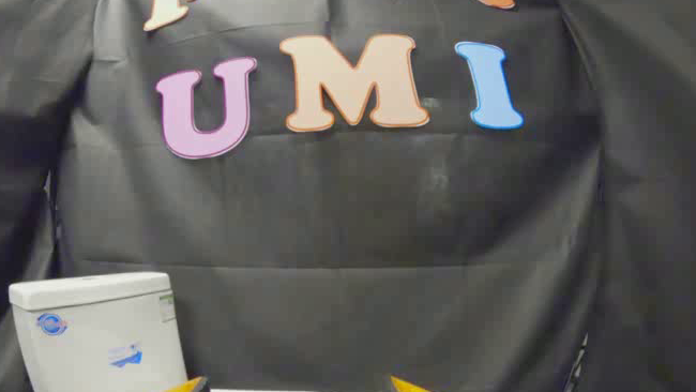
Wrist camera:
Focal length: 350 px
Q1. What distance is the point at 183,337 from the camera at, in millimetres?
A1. 735 millimeters

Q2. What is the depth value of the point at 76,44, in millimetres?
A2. 765 millimeters

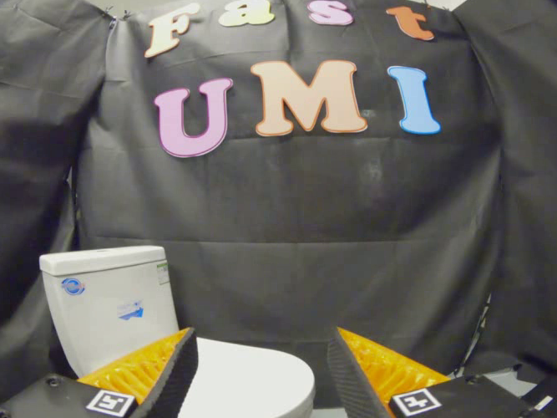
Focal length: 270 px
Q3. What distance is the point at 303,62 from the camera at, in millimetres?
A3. 749 millimeters

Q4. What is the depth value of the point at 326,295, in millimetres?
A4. 747 millimeters

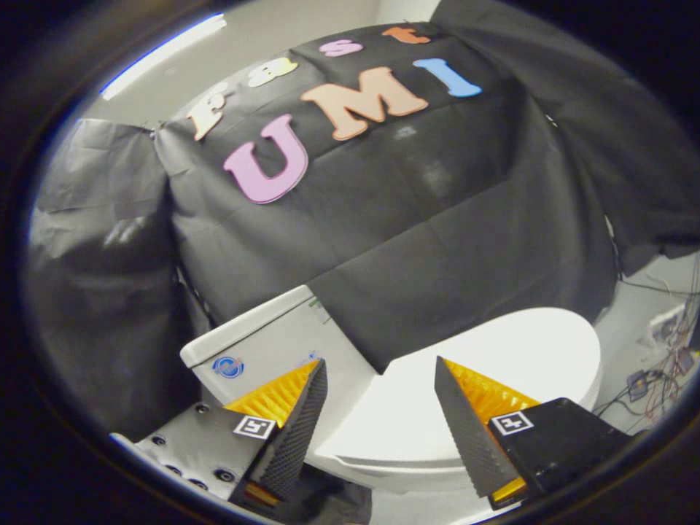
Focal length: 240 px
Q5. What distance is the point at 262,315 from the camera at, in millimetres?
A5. 365 millimeters

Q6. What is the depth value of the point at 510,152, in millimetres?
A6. 535 millimeters

